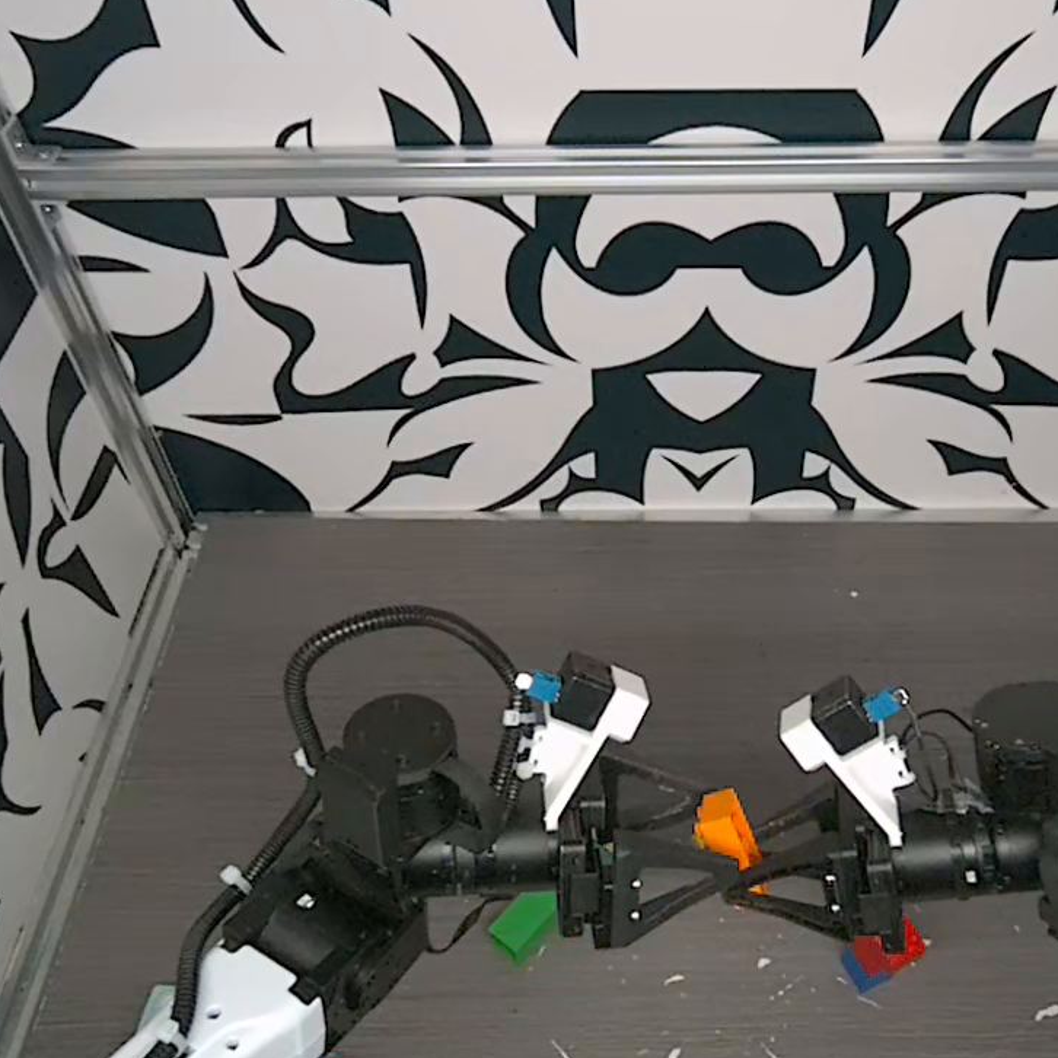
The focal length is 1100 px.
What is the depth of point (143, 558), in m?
1.25
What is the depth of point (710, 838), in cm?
64.2
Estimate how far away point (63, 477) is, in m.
1.05
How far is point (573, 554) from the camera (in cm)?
126.8
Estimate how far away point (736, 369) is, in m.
1.15
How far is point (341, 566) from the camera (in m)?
1.26
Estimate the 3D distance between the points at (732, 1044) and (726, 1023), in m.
0.02
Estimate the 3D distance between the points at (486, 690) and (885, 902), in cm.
24.5
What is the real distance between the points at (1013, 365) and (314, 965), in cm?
91.2
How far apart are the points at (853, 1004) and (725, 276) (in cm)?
66.8
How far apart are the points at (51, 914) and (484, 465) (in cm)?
60.5
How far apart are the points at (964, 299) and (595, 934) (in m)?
0.76
